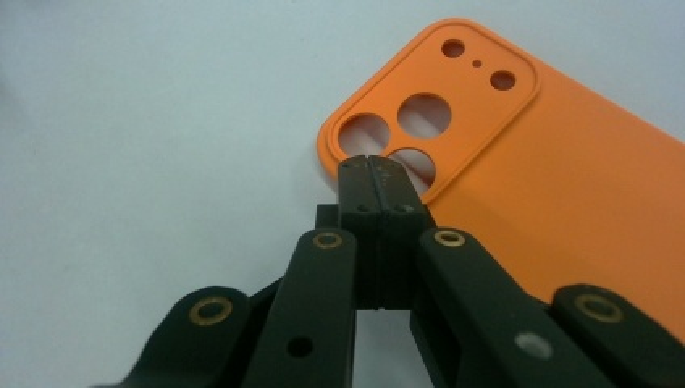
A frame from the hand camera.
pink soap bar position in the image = Not in view.
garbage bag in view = False.
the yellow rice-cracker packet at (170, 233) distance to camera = Not visible.
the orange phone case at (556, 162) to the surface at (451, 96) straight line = 3.6 cm.
